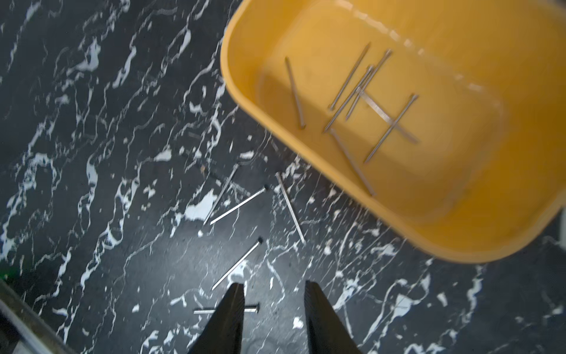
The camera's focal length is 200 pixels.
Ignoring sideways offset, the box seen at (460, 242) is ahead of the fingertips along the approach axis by 43 mm.
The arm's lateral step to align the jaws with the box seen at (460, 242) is 127 mm right.
